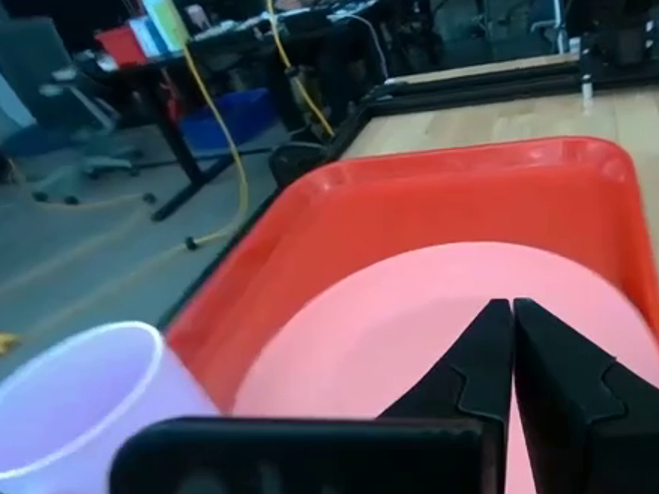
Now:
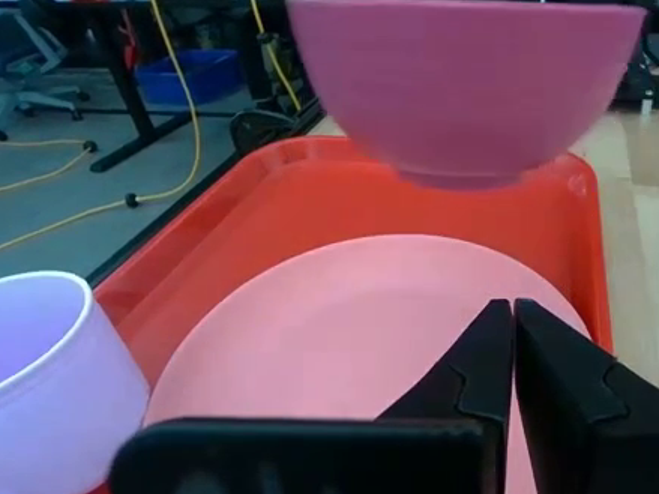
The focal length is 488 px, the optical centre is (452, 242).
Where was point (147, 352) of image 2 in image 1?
[219, 388]
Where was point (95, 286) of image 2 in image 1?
[165, 331]
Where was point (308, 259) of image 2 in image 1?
[356, 280]
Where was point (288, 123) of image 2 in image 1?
[322, 151]
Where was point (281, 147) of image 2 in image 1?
[318, 175]
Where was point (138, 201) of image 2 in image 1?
[197, 243]
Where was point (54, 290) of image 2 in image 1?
[127, 340]
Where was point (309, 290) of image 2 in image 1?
[361, 310]
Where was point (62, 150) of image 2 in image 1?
[125, 206]
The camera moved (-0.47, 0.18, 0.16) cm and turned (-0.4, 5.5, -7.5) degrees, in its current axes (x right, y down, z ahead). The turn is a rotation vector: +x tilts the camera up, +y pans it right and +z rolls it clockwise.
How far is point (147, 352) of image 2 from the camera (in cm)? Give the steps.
Same point in image 1: (219, 388)
Lens distortion: small
With the camera's turn undone = (219, 388) rotated by (0.4, -5.5, 7.5) degrees = (141, 356)
Parallax in x = 141 - 147 = -6 px, too small to triangulate
Depth by eye ≈ 32.1 cm
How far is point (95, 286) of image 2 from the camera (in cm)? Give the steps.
Same point in image 1: (165, 331)
Lens distortion: small
With the camera's turn undone = (165, 331) rotated by (0.4, -5.5, 7.5) degrees = (89, 289)
Parallax in x = 89 - 95 = -6 px, too small to triangulate
Depth by eye ≈ 35.6 cm
